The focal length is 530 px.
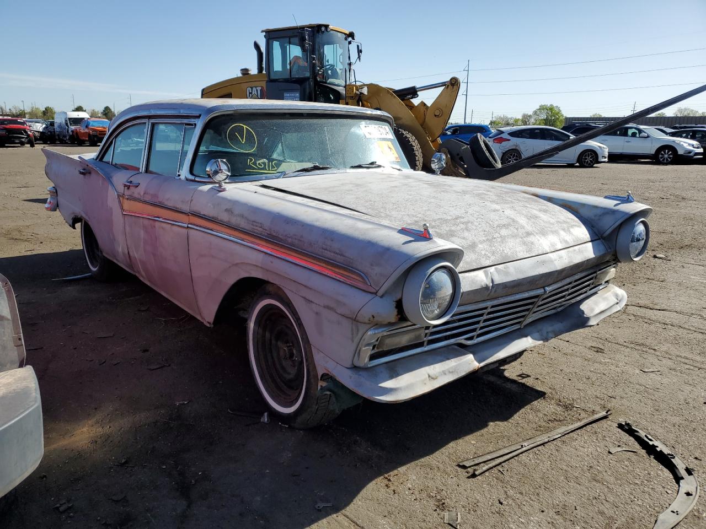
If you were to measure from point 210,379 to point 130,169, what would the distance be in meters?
1.86

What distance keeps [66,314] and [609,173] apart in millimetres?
14181

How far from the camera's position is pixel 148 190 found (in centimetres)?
358

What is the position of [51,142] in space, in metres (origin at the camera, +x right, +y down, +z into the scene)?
(-19.44, -7.83, 34.31)

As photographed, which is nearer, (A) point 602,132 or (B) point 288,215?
(B) point 288,215

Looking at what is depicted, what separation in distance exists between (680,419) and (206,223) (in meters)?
2.74

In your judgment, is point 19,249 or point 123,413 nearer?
point 123,413

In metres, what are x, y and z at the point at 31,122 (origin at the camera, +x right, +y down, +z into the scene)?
(-21.91, -9.70, 36.28)

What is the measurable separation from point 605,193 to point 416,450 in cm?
944

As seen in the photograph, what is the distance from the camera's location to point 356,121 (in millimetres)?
3936

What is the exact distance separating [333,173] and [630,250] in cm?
188

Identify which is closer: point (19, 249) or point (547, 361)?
point (547, 361)

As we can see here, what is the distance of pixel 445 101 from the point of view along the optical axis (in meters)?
10.2

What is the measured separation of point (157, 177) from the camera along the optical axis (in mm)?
3594

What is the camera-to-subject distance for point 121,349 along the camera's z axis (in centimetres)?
360

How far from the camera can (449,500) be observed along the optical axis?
2182 millimetres

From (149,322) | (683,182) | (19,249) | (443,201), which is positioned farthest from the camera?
(683,182)

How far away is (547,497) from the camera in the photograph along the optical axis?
7.20 ft

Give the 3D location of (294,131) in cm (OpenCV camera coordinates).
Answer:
(-39, -88, 353)

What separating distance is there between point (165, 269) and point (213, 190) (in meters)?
0.77

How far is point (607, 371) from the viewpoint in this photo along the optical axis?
130 inches

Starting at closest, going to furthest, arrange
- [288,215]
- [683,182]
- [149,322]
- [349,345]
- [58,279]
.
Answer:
[349,345], [288,215], [149,322], [58,279], [683,182]

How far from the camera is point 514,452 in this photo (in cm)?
249
